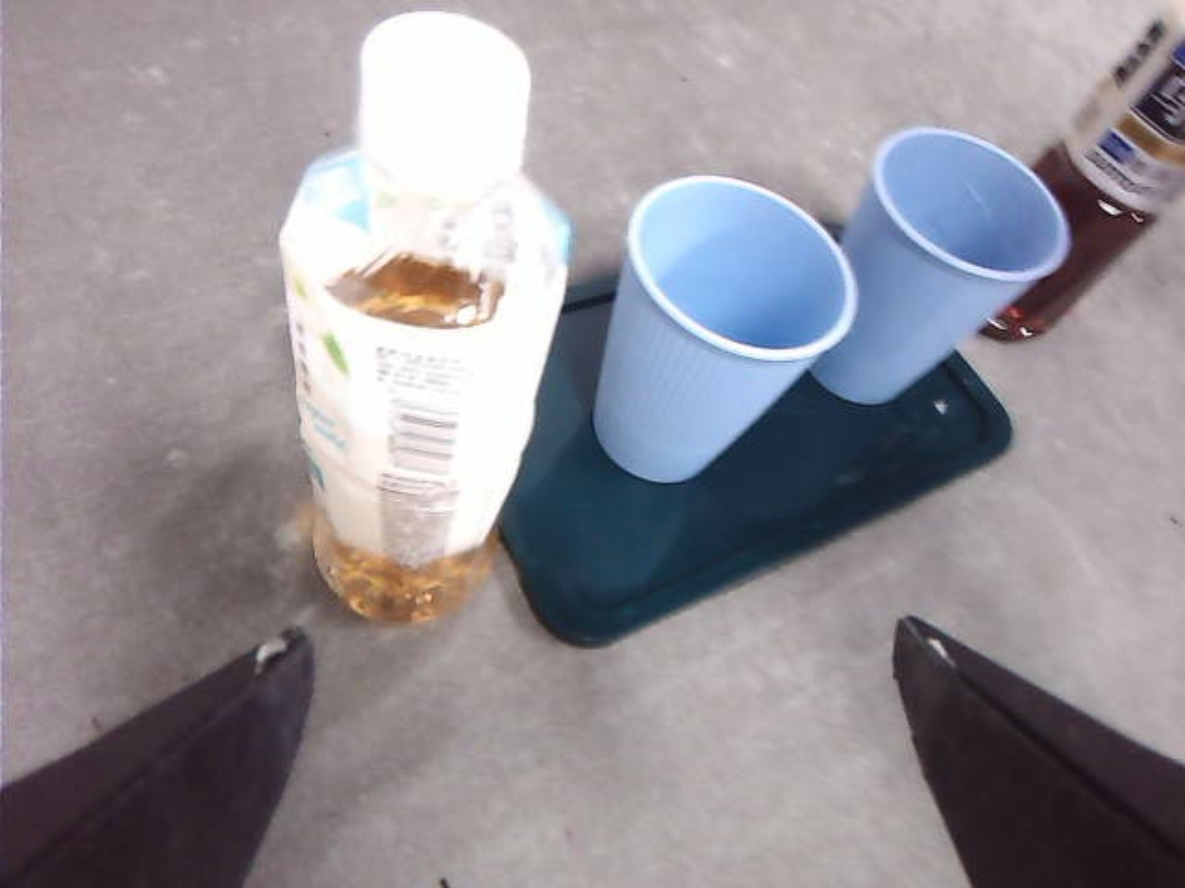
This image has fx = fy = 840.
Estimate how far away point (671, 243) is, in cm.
32.4
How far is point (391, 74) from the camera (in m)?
0.150
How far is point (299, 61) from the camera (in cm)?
45.1
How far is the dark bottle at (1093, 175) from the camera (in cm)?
37.9
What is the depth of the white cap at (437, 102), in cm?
15.2
